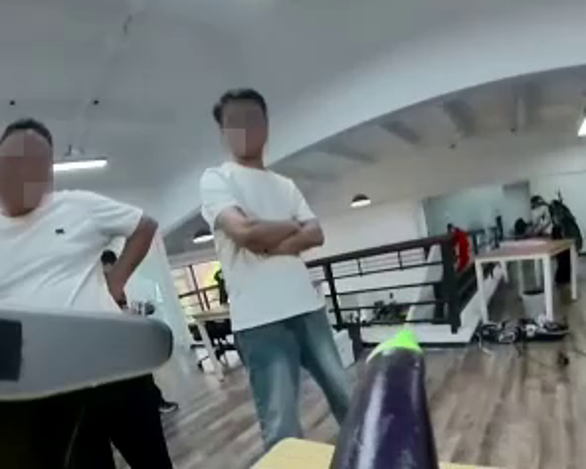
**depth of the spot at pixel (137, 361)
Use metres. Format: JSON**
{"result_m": 0.12}

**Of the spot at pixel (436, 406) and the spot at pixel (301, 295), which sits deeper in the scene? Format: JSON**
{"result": "spot at pixel (436, 406)"}

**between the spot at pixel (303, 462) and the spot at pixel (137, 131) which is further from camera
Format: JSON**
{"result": "spot at pixel (137, 131)"}

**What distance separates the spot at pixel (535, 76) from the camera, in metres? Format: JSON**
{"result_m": 1.75}

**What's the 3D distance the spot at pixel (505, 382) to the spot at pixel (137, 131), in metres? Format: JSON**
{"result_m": 5.46}

